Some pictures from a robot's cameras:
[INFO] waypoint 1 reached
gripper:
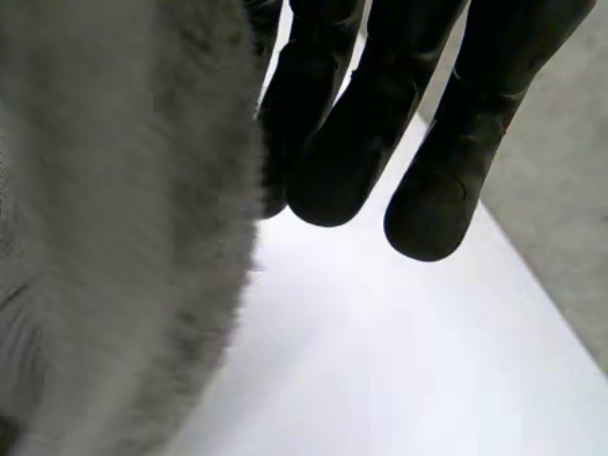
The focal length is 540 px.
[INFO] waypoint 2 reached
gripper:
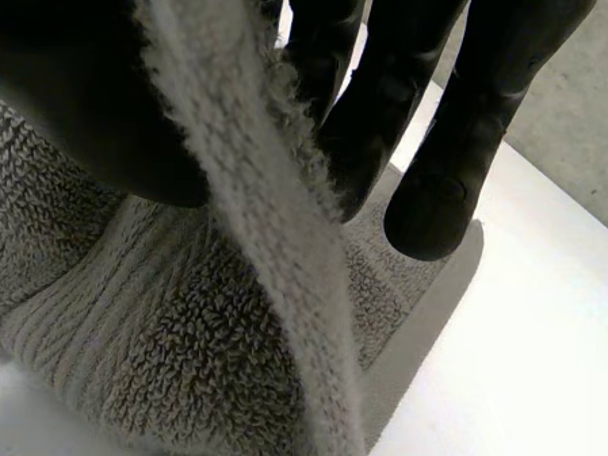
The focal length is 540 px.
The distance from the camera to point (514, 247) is 384 mm.
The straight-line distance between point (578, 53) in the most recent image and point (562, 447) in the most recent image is 453 mm.
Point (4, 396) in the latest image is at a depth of 127 mm.
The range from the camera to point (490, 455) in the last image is 212 mm.
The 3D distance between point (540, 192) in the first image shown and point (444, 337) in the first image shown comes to 282 mm.
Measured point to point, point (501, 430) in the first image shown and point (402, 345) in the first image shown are 122 mm apart.
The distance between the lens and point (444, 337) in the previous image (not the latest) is 479 mm.
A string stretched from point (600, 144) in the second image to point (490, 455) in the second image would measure 468 mm.
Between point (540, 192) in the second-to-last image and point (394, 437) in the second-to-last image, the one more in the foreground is point (394, 437) in the second-to-last image.
